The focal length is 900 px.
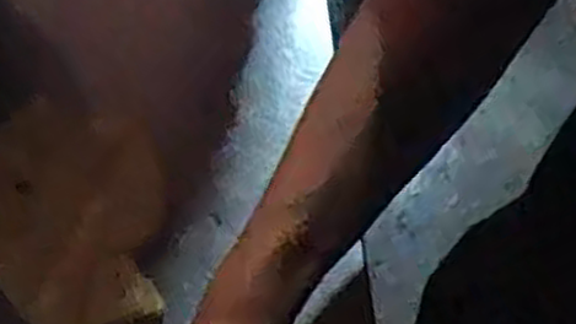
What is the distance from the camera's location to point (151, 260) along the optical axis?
53.5cm

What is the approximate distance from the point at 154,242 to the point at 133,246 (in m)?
0.013

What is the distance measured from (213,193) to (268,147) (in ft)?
0.155

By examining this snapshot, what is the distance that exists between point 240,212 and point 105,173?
8.7cm

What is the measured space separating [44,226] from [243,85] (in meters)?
0.161

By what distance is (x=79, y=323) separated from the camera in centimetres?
51.0

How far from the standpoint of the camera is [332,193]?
0.407 m

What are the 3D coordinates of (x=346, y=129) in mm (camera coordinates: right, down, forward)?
(27, -15, 423)

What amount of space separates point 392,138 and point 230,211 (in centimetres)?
15.9

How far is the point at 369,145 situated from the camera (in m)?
0.418

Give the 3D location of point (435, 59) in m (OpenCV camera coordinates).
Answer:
(0.070, -0.048, 0.442)

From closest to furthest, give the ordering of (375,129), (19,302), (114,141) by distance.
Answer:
(375,129)
(19,302)
(114,141)

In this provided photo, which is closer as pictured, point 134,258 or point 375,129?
point 375,129

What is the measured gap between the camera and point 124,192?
1.810 ft

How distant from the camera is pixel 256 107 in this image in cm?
59.1

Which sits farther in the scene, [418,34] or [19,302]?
[19,302]

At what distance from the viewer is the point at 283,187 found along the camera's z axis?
0.418 m

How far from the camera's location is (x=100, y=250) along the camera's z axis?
0.532 m

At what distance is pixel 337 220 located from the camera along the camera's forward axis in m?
0.407

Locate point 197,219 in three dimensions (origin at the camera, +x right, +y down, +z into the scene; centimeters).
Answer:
(-5.6, 3.5, 55.1)

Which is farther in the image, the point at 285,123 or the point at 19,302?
the point at 285,123

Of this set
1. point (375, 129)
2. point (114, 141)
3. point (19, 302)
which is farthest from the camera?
point (114, 141)

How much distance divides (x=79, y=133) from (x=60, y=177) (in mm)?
31
